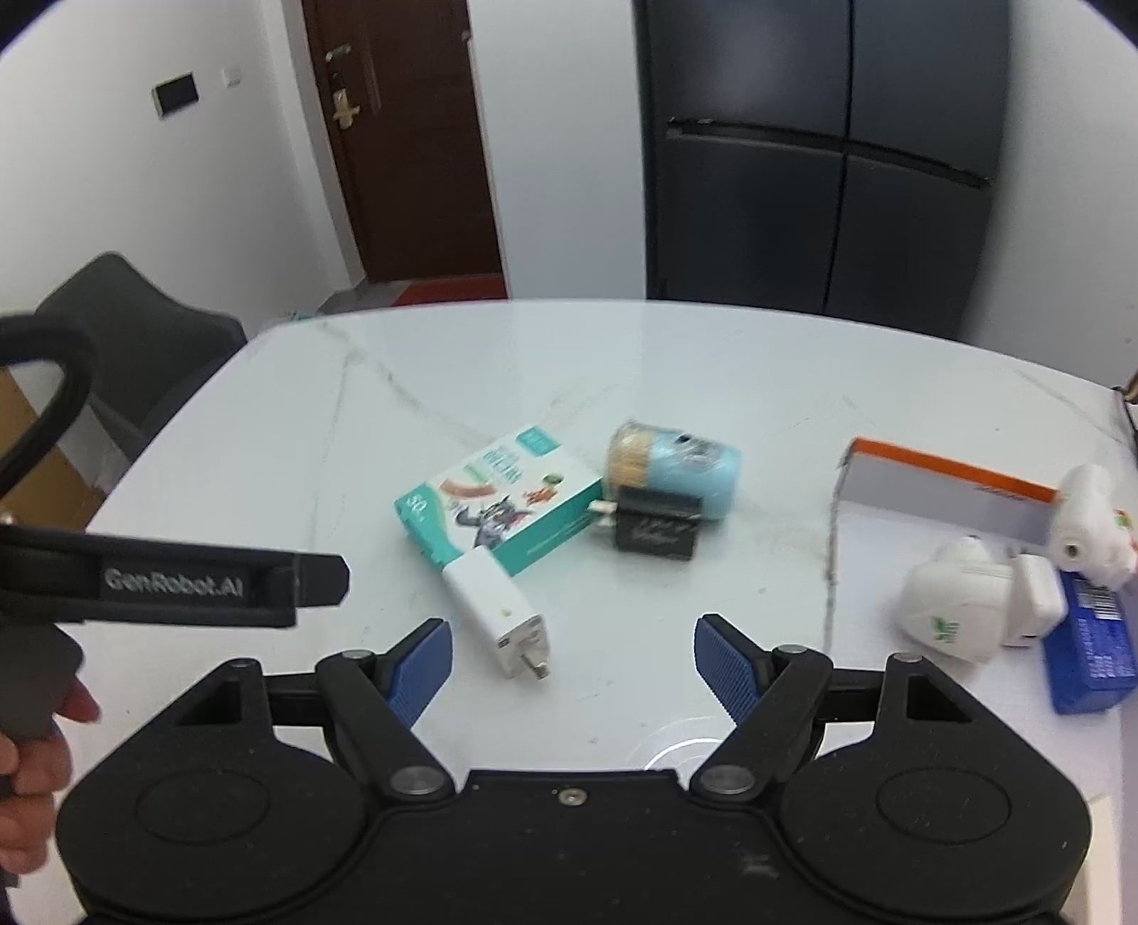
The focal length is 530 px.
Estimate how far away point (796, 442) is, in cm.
34.5
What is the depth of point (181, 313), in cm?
102.0
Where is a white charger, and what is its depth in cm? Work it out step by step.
Pixel: (496, 605)
Opposite edges: (461, 555), (546, 676)
Apparent span = √((546 − 461)² + (676 − 555)²) = 148 px
Physical span ≈ 6.9 cm
Distance from the camera = focal length × physical span ÷ apparent span = 530 × 6.9 ÷ 148 = 24.7 cm
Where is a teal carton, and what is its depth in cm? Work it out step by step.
Pixel: (523, 492)
Opposite edges: (425, 554), (580, 461)
Apparent span = √((580 − 425)² + (554 − 461)²) = 181 px
Physical span ≈ 10.0 cm
Distance from the camera = focal length × physical span ÷ apparent span = 530 × 10.0 ÷ 181 = 29.3 cm
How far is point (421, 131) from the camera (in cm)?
171.1
